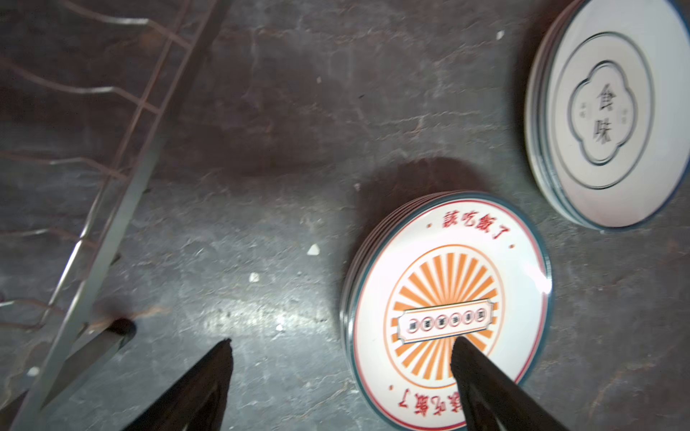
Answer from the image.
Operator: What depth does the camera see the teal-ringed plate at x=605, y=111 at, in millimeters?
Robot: 231 mm
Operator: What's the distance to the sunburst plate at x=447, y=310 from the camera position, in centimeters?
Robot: 19.5 cm
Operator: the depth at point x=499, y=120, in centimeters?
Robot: 22.5 cm
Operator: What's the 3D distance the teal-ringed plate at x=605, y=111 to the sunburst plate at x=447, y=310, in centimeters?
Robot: 23.5 cm
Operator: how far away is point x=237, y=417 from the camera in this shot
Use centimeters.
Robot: 19.1 cm
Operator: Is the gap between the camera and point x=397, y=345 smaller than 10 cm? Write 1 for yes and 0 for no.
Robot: 0
